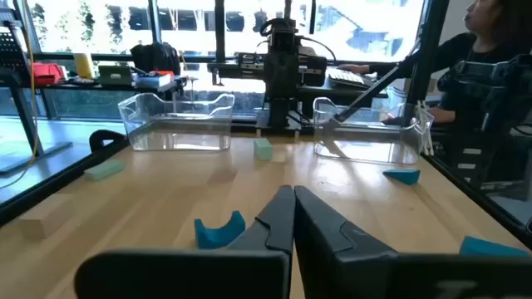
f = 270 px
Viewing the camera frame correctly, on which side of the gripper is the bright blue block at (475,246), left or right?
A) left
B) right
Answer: B)
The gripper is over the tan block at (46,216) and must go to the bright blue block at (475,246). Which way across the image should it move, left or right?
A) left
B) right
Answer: B)
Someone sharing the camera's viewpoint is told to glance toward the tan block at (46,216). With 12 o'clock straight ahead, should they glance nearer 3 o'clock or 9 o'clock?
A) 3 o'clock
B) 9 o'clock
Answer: B)
